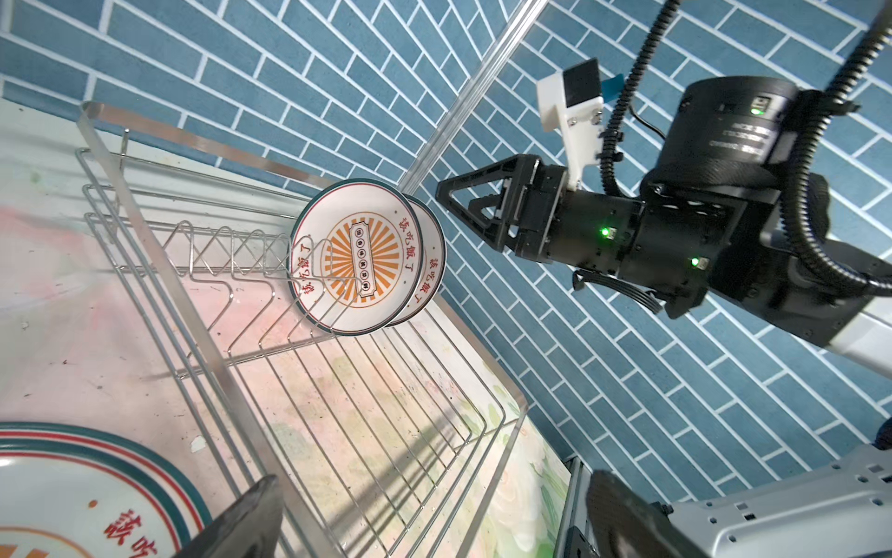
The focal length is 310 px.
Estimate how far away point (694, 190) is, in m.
0.187
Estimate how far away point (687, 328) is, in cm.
57.7
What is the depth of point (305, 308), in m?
0.385
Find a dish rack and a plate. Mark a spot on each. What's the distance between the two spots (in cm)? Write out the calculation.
Dish rack: at (373, 417), depth ≈ 37.0 cm
Plate: at (357, 242), depth ≈ 39.0 cm
Offset in the image plane ≈ 19.7 cm
Depth offset = 39.0 − 37.0 = 2.0 cm
Distance = √(offset in the image plane² + depth offset²) = √(19.7² + 2.0²) = 19.8 cm
